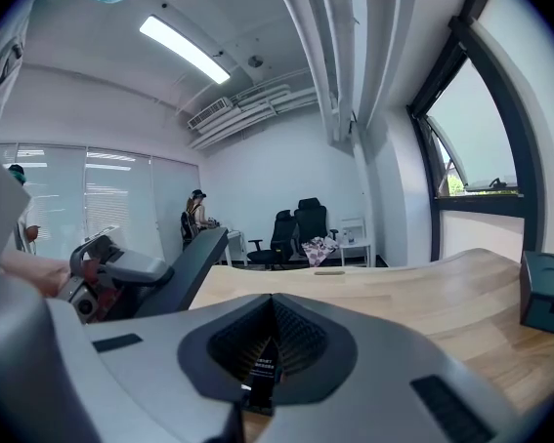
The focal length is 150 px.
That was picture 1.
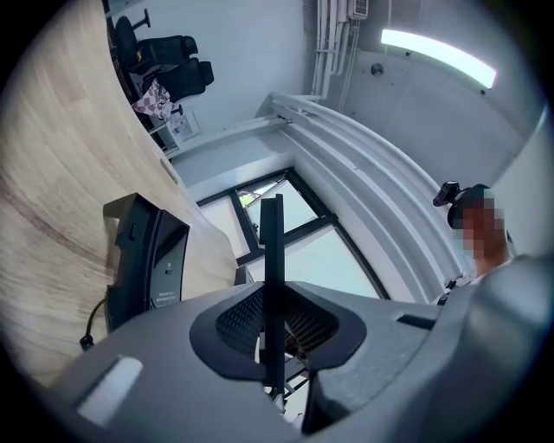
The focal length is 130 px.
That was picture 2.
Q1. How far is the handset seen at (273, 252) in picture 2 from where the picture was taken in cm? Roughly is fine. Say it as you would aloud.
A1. eleven centimetres

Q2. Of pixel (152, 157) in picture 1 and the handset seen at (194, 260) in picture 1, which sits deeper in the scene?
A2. pixel (152, 157) in picture 1

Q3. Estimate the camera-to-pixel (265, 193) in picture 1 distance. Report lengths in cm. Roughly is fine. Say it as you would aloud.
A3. two hundred seventy-five centimetres

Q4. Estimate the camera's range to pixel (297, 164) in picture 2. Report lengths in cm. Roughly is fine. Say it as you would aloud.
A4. one hundred sixty-seven centimetres

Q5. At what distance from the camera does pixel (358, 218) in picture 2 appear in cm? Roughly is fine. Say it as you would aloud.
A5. one hundred six centimetres

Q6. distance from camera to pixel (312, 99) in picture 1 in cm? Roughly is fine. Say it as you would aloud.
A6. one hundred ninety-nine centimetres

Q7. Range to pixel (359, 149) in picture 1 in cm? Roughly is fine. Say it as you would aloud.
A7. one hundred sixty-nine centimetres

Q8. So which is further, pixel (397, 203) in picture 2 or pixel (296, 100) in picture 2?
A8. pixel (296, 100) in picture 2

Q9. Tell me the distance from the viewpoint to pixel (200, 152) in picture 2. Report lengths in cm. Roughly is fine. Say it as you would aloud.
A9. one hundred seventy-six centimetres

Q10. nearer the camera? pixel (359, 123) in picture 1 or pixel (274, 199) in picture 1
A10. pixel (359, 123) in picture 1

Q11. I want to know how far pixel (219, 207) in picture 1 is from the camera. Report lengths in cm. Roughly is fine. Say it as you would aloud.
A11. three hundred fifteen centimetres

